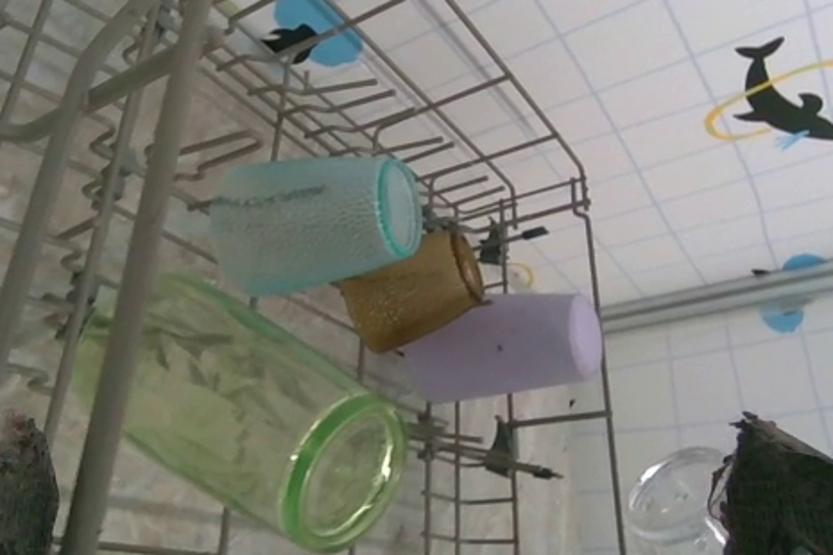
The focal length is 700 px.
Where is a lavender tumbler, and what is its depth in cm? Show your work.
Position in the image: (518, 344)
Edge pixels: (407, 360), (600, 329)
Apparent size = sqrt((600 - 407)^2 + (360 - 329)^2) = 195 px
True size: about 14.3 cm
Depth = focal length * true size / apparent size = 700 * 14.3 / 195 = 51.3 cm
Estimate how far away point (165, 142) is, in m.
0.12
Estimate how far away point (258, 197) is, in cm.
37.7
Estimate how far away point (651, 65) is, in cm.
60.2
